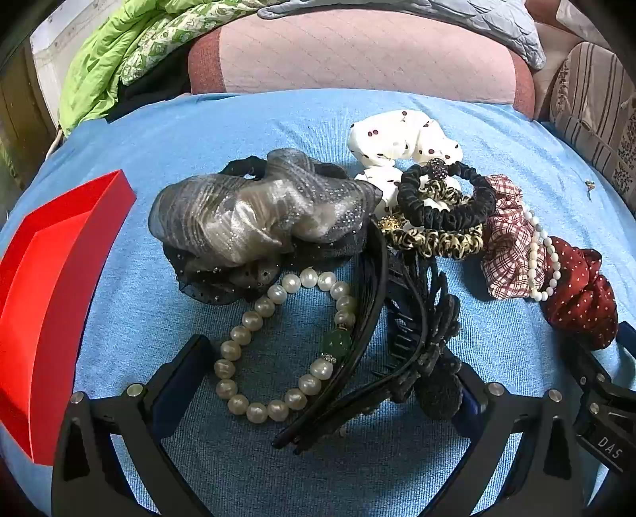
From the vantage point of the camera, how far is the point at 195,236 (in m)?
0.07

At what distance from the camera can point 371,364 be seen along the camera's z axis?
0.10 metres

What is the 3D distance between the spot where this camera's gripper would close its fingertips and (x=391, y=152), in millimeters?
115

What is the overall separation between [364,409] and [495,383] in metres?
0.05

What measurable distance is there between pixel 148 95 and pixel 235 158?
1.550 feet

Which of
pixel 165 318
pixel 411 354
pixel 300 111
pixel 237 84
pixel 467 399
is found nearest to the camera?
pixel 467 399

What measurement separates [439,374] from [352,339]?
0.04 metres

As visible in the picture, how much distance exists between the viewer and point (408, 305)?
0.313 ft

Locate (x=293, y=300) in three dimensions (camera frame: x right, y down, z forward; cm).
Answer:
(-1.1, 1.7, 12.0)

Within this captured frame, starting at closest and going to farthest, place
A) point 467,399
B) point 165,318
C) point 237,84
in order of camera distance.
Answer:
point 467,399
point 165,318
point 237,84

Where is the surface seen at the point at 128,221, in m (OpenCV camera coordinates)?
(-0.172, -0.041, 0.172)

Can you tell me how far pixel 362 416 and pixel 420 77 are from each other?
0.52m

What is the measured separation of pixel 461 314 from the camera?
0.354 ft

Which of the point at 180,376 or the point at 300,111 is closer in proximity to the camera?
the point at 180,376

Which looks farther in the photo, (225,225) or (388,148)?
(388,148)

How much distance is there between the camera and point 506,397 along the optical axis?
0.178 feet

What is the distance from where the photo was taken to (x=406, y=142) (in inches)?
5.16

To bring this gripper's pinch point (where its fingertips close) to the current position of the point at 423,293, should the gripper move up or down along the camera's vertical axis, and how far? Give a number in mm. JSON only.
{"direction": "up", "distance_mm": 24}

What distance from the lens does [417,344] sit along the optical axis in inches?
3.16

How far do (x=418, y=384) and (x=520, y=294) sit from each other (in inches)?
3.23

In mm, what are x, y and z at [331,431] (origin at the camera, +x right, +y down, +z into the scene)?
(5, 59, 72)

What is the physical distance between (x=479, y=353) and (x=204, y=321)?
0.14 meters

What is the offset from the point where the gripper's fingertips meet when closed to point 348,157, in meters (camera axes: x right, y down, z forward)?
(0.028, -0.127, 0.062)

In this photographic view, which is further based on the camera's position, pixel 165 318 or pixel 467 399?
pixel 165 318

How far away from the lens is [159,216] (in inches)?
2.73

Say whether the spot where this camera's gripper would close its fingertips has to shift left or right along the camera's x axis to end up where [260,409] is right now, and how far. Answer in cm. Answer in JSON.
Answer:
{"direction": "left", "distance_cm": 2.3}

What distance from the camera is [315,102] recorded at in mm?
296
